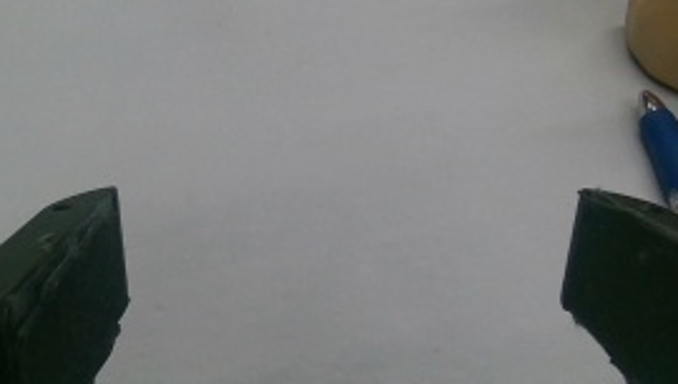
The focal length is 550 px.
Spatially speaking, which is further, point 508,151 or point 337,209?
point 508,151

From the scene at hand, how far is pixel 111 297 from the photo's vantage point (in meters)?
0.083

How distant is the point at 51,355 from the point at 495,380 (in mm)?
110

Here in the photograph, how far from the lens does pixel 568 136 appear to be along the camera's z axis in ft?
0.691

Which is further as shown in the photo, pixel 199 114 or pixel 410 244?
pixel 199 114

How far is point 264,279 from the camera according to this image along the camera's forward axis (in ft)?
0.494

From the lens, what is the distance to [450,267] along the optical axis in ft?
0.533

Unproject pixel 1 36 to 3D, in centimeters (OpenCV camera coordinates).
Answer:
(-13.8, -6.4, 21.2)

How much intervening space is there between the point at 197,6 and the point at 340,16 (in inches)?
2.55

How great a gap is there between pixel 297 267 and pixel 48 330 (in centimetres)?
9.4

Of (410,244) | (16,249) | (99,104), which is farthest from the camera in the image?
(99,104)

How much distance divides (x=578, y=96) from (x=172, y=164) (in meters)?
0.162

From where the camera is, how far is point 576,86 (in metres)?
0.234

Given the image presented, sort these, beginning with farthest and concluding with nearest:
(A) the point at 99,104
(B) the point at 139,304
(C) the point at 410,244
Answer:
(A) the point at 99,104
(C) the point at 410,244
(B) the point at 139,304

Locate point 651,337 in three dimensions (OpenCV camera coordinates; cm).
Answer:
(4.5, 2.1, 8.2)

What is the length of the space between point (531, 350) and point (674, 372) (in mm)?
71

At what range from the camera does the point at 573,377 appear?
0.144 meters

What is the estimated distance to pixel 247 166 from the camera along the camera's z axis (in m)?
0.179

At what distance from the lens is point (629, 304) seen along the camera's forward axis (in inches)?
3.39

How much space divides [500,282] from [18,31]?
209 mm

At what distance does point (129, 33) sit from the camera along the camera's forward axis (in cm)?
22.3

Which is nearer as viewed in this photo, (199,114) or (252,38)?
(199,114)

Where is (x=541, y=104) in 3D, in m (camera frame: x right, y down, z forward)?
(0.078, -0.034, 0.222)
